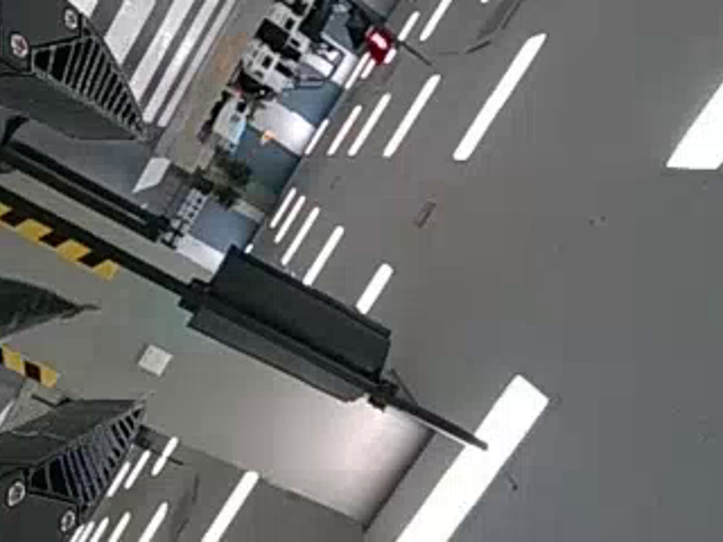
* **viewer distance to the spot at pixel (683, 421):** 1.68 m
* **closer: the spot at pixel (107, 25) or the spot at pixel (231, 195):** the spot at pixel (107, 25)
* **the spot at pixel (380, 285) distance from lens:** 4.42 m
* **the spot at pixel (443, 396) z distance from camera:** 2.81 m
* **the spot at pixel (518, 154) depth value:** 3.52 m
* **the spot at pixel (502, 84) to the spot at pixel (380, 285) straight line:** 2.06 m
